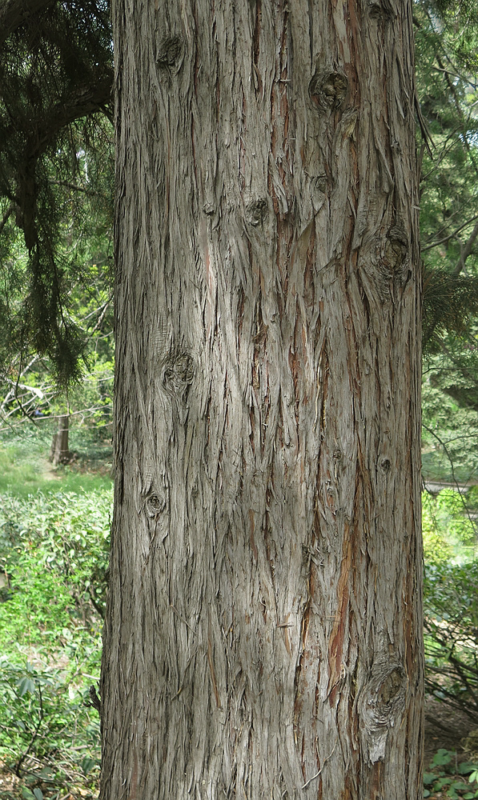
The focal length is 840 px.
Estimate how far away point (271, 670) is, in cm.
128.3
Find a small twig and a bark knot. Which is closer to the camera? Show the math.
Small twig: pixel (32, 738), depth ≈ 260.7 cm
Bark knot: pixel (381, 706), depth ≈ 129.2 cm
Depths: 129.2 < 260.7
Answer: bark knot
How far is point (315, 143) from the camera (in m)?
1.304
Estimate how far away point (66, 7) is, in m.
2.156
